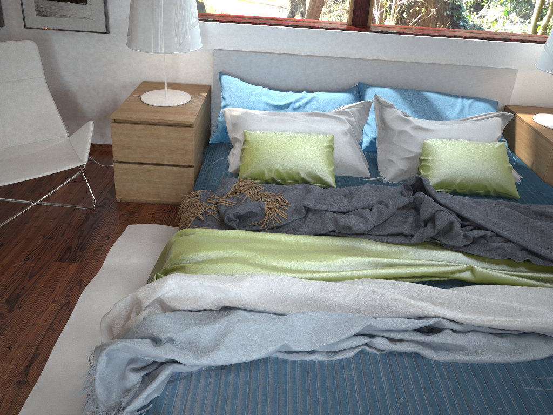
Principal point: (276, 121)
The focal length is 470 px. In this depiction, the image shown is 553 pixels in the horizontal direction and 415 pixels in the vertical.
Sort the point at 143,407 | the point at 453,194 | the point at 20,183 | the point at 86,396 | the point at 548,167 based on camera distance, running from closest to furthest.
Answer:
the point at 143,407 → the point at 86,396 → the point at 453,194 → the point at 548,167 → the point at 20,183

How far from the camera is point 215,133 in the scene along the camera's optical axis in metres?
2.69

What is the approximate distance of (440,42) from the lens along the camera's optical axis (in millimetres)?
2872

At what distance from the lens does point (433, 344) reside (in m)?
1.43

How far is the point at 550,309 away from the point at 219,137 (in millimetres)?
1746

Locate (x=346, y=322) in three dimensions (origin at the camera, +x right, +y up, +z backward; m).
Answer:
(0.21, -0.61, -1.43)

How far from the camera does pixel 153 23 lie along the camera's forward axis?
2.36m

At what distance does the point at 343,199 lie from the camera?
6.27 ft

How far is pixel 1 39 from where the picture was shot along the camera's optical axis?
290 centimetres

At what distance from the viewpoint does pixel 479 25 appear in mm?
2967

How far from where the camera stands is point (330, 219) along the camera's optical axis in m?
1.84

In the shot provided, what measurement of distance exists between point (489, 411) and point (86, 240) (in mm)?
1814

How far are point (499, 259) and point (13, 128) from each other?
95.4 inches

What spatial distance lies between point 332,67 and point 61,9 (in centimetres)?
166

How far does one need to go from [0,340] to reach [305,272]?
1146 mm

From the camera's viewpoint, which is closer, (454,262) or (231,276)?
(231,276)

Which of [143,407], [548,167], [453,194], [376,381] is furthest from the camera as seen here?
[548,167]

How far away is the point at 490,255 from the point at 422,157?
0.72 meters

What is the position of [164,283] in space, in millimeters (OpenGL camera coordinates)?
(-346, -502, -1461)

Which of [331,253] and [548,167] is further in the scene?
[548,167]

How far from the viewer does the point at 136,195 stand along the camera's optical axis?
257 centimetres

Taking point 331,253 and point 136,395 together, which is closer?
point 136,395

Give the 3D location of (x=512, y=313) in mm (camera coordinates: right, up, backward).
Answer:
(764, -619, -1523)
